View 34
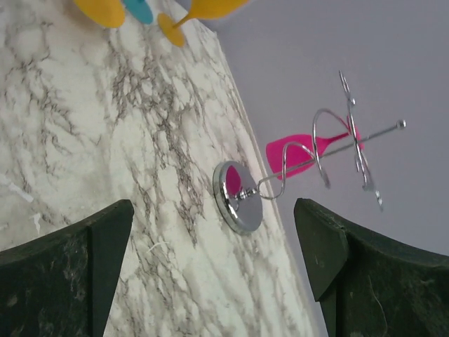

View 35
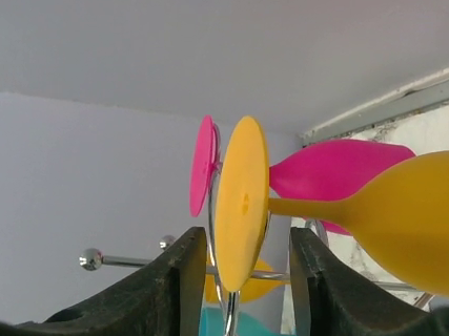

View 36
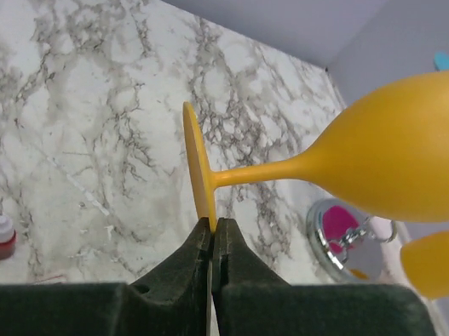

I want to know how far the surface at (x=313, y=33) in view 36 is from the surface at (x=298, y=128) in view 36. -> 31.3 centimetres.
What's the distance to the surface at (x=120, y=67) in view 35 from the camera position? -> 55.7 centimetres.
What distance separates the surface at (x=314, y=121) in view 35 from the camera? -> 70.1 centimetres.
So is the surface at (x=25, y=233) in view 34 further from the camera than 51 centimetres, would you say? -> No.
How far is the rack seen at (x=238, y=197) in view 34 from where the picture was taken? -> 51.3 centimetres.
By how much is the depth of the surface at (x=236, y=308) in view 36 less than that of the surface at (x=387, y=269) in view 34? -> 3.5 centimetres.
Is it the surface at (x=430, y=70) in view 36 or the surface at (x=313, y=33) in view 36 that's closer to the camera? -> The surface at (x=430, y=70) in view 36.
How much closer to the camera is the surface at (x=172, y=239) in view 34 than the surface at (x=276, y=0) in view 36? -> 36.4 centimetres.
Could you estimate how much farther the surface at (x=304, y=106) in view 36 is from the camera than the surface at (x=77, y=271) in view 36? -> 39.2 centimetres.
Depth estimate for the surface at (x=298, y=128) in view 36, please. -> 64.7 centimetres.
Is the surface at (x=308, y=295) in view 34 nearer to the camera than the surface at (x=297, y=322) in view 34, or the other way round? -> The surface at (x=297, y=322) in view 34.
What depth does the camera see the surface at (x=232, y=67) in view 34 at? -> 80.4 centimetres.
